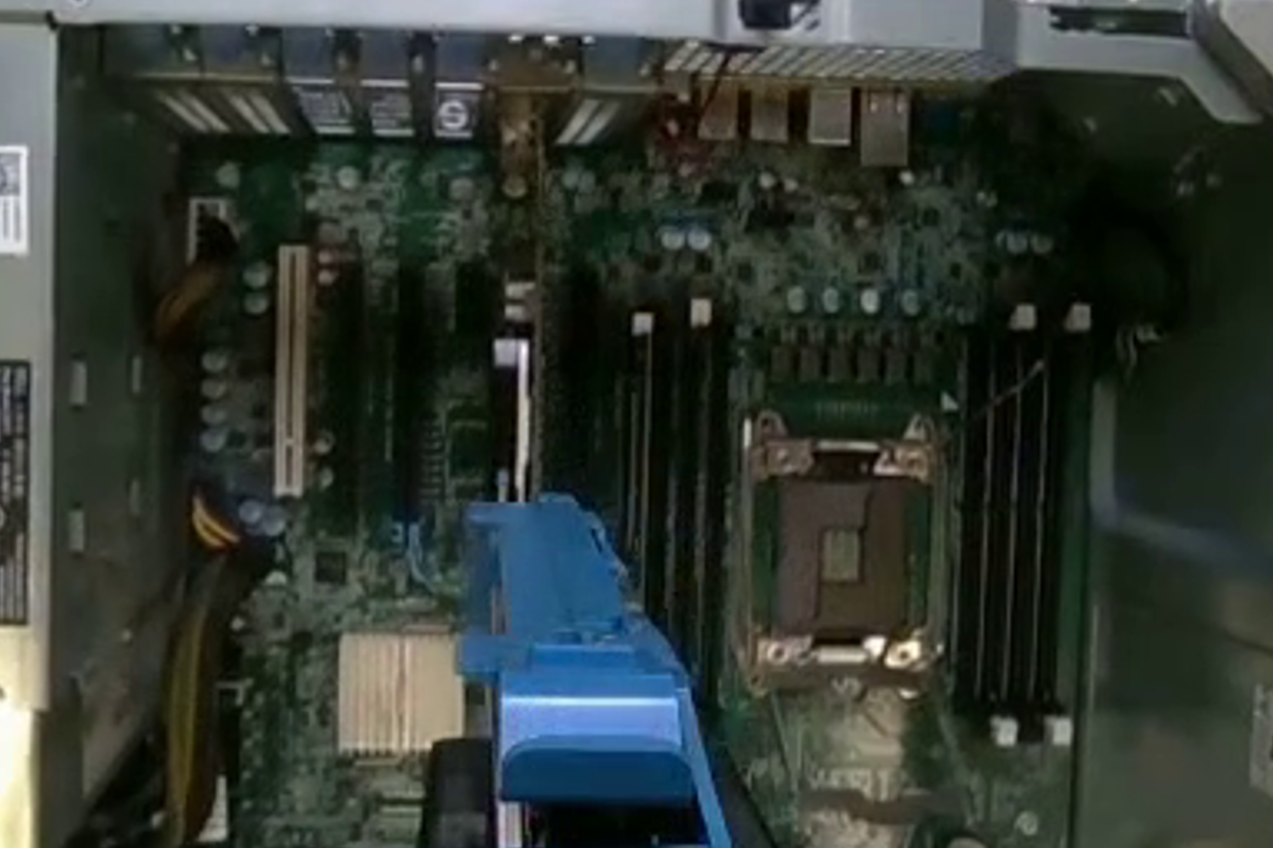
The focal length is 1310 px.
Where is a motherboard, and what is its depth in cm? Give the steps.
Position in the image: (799, 354)
Opposite edges: (194, 498), (1078, 498)
Apparent size = 1078 − 194 = 884 px
Physical size ≈ 31.5 cm
Distance from the camera = focal length × physical size ÷ apparent size = 1310 × 31.5 ÷ 884 = 46.7 cm
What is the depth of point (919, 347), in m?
0.47
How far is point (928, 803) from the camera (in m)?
0.48
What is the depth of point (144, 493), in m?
0.40
